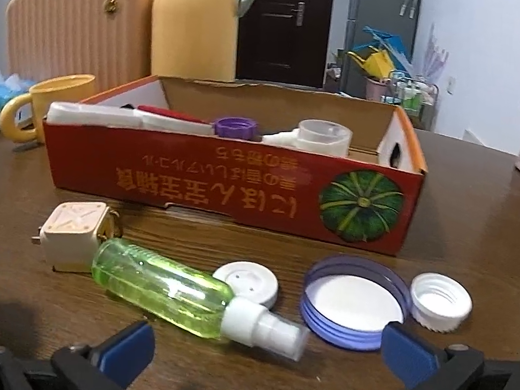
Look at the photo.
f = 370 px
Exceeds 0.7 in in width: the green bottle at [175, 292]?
yes

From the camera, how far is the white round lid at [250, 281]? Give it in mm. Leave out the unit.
223

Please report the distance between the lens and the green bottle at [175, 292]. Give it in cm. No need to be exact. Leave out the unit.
18

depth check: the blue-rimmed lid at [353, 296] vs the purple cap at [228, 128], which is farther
purple cap

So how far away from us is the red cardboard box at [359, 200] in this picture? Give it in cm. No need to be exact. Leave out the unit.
25

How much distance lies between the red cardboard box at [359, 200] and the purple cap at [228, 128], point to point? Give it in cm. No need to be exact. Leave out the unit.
23

